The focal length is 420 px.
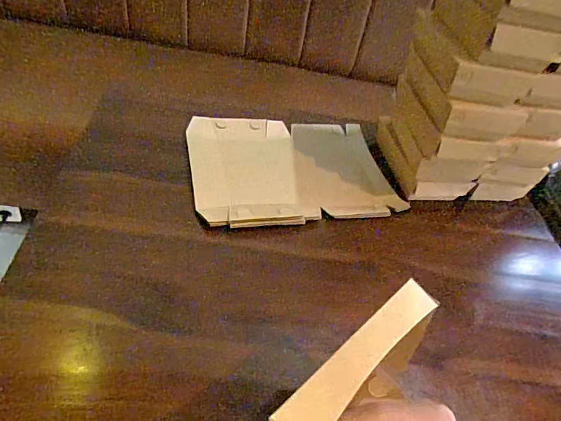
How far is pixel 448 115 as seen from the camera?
1.806 feet

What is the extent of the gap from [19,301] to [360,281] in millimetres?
395

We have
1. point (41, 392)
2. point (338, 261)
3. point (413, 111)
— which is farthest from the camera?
point (413, 111)

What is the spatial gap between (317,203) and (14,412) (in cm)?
44.3

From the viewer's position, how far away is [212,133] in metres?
0.707

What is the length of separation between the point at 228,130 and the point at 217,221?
22.1 cm

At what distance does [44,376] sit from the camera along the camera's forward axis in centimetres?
42.3

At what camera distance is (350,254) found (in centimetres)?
57.0

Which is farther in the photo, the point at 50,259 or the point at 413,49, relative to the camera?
the point at 413,49

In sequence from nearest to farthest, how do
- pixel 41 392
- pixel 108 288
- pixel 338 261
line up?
pixel 41 392 → pixel 108 288 → pixel 338 261

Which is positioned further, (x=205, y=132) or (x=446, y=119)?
(x=205, y=132)

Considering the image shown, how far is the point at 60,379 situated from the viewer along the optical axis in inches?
16.75

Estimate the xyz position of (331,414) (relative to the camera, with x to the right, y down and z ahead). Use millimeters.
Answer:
(29, 117, 241)

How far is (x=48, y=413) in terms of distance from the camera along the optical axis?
15.87 inches

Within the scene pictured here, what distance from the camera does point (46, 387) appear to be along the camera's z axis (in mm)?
417

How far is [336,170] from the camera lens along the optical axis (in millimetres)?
714

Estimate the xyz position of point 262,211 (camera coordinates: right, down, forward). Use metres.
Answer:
(-0.025, 0.002, 0.594)

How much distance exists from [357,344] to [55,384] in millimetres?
319

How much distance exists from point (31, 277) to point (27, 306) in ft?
0.118

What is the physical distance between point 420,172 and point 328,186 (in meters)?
0.143

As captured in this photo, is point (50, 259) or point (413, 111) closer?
point (50, 259)

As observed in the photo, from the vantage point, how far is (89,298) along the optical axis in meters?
0.487

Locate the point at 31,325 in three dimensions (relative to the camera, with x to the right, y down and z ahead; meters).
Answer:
(-0.266, 0.123, 0.449)
